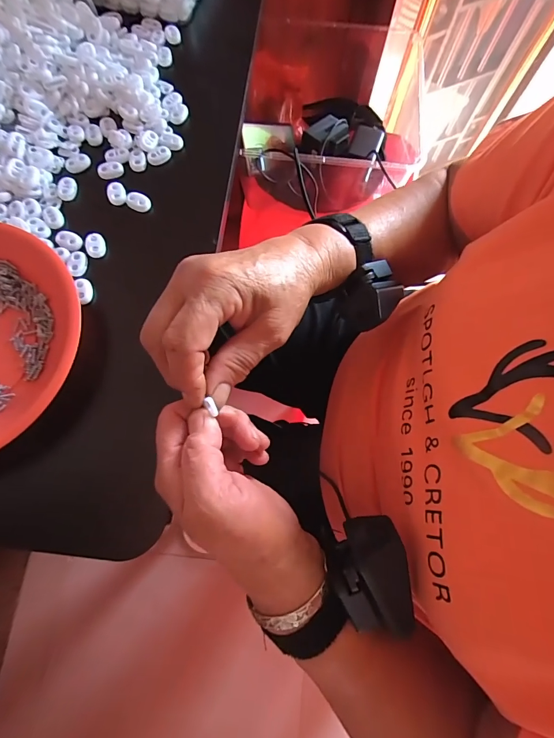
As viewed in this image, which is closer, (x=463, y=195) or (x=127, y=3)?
(x=463, y=195)

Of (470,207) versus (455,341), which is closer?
(455,341)

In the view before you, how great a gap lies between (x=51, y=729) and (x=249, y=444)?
112.0 cm

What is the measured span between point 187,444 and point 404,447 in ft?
0.448

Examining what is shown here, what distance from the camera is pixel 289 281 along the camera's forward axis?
0.219 m

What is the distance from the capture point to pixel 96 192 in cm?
33.0

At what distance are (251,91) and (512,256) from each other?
65.7cm

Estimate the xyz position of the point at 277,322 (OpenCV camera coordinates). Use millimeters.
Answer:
(1, -28, 214)

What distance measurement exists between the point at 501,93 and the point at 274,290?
110.3cm

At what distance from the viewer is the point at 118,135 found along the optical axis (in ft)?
1.106

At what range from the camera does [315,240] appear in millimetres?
253

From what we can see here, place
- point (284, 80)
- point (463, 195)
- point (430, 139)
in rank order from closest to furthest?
point (463, 195) < point (284, 80) < point (430, 139)

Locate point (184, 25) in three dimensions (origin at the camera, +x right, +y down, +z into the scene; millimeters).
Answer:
(-100, -373, 392)

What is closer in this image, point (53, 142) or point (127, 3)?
point (53, 142)

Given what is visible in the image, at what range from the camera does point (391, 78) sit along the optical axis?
0.712m

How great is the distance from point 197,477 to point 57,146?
1.126 feet

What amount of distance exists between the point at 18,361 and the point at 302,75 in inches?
28.30

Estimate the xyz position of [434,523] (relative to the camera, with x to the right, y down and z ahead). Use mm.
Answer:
(85, 83, 195)

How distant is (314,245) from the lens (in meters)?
0.249

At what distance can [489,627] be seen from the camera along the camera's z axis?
163 millimetres

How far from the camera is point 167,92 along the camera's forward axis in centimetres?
36.7

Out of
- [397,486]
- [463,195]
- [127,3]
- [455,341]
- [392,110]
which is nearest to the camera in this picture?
[455,341]

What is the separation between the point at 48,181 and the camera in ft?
1.067
